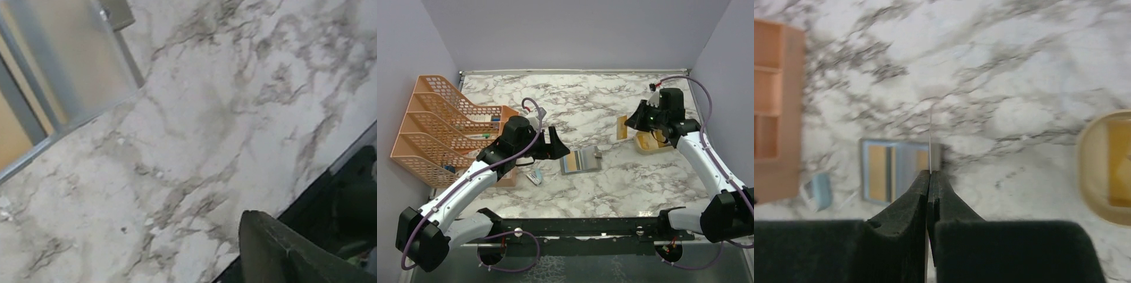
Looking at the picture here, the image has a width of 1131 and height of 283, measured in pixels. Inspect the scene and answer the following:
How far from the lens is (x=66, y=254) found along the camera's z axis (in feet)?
1.080

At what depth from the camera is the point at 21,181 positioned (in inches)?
12.10

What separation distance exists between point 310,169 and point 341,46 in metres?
0.155

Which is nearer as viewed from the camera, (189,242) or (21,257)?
(21,257)

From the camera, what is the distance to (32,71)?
0.293 m

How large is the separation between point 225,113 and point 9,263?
230 millimetres

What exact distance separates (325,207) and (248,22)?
21.6cm

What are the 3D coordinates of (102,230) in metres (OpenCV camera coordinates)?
(-0.062, 0.064, 0.350)

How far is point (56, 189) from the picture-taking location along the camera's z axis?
325 mm

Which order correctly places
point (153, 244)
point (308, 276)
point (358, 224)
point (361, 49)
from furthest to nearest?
1. point (361, 49)
2. point (358, 224)
3. point (153, 244)
4. point (308, 276)

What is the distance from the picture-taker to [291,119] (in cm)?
51.7

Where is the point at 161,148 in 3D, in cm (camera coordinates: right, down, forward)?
(-2.2, 0.6, 39.2)

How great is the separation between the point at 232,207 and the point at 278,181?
0.242 feet

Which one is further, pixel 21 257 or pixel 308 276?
pixel 21 257

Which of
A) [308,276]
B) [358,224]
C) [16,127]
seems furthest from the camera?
[358,224]

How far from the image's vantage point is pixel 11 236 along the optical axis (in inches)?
11.88

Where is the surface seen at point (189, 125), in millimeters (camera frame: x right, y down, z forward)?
(-1, -13, 414)

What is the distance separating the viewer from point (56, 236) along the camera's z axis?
1.062 feet

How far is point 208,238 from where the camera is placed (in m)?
0.426

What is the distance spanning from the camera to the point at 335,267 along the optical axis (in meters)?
0.100

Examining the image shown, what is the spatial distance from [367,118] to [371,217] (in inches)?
6.25

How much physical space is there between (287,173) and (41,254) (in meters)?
0.280
